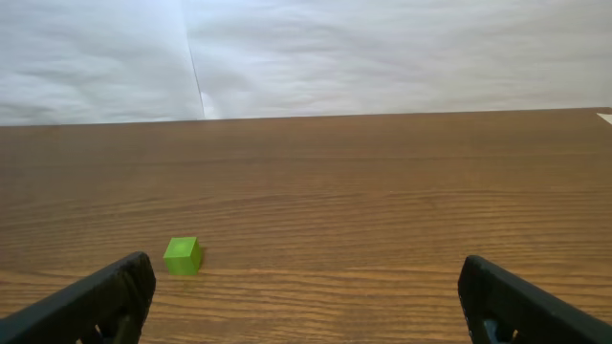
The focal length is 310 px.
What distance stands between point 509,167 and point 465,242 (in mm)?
188

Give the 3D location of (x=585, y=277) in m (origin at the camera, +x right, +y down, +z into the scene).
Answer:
(0.262, 0.095, 0.290)

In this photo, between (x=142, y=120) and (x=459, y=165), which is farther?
(x=142, y=120)

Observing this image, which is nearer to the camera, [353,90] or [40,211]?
[40,211]

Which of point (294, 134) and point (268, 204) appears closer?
point (268, 204)

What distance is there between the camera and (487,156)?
47.8 centimetres

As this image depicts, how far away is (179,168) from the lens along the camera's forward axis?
1.617 ft

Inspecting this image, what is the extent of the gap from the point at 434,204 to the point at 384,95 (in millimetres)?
294

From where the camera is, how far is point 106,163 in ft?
1.69

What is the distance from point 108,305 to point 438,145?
520 mm

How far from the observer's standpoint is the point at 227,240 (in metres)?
0.36

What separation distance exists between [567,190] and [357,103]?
362 mm

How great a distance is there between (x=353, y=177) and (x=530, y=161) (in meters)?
0.27

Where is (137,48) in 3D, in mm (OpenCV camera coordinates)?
(-310, -236, 576)

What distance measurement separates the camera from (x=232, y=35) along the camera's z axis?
1.832ft

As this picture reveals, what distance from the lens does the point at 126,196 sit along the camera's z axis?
43.5 centimetres

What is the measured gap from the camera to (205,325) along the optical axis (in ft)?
0.87

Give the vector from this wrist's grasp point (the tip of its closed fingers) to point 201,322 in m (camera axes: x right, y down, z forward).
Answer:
(-0.089, 0.096, 0.167)

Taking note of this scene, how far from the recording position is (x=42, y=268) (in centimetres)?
33.2

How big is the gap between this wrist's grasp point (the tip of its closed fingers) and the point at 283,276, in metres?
0.22

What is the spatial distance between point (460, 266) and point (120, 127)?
0.65 metres

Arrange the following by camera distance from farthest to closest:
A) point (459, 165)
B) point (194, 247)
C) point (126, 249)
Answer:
point (459, 165) > point (126, 249) > point (194, 247)

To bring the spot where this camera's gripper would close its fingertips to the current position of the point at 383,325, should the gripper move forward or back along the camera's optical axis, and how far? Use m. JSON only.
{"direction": "forward", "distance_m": 0.162}

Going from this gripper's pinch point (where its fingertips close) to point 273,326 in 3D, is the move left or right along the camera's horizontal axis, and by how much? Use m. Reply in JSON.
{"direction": "left", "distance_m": 0.027}

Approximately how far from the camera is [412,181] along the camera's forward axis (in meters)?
0.43

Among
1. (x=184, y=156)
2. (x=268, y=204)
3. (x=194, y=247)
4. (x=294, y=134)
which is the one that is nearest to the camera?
(x=194, y=247)

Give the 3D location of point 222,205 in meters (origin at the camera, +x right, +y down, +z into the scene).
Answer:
(-0.107, 0.040, 0.409)
